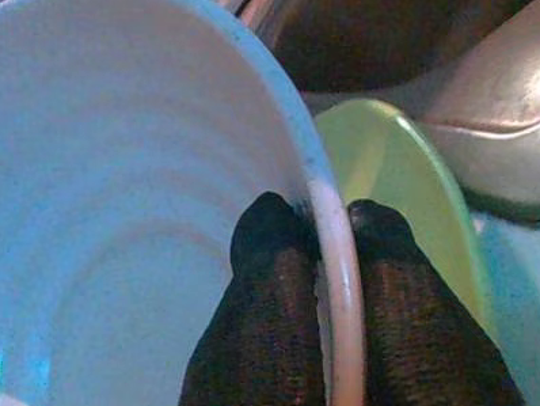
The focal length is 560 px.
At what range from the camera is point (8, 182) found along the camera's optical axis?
0.16m

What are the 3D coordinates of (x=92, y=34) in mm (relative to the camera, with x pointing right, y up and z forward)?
(-41, 39, 128)

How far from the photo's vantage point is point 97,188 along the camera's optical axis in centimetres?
15.9

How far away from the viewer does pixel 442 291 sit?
0.07 m

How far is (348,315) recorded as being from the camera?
0.07 m

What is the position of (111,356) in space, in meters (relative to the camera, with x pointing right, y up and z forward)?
(-0.043, -0.042, 0.153)

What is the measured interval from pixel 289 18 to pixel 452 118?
0.33 meters

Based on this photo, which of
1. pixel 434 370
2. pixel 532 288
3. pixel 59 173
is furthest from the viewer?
pixel 59 173

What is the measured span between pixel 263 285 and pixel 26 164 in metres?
0.12

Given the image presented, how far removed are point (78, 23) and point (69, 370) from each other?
0.314 feet

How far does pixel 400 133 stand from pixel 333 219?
0.332 feet

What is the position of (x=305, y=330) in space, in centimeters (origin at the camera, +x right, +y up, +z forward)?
(0.4, -1.5, 6.6)

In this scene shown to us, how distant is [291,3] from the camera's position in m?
0.47

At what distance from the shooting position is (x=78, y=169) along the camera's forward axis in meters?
0.16

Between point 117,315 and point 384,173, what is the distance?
91mm

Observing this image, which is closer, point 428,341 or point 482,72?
point 428,341

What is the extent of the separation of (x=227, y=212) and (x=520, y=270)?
74 mm

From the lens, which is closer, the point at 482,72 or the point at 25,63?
the point at 25,63

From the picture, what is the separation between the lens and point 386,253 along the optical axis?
0.245ft

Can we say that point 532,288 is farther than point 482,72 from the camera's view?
No

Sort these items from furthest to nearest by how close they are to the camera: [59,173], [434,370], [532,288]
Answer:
1. [59,173]
2. [532,288]
3. [434,370]

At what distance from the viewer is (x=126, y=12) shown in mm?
115

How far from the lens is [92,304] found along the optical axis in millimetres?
160
